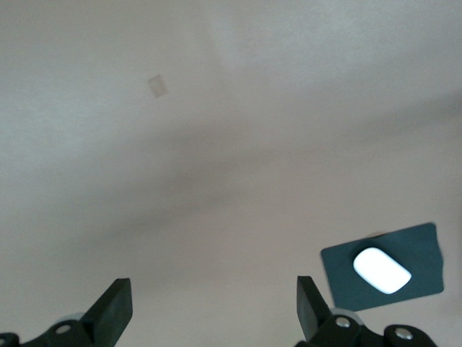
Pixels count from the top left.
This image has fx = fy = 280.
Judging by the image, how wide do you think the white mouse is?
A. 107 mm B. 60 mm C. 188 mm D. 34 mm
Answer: B.
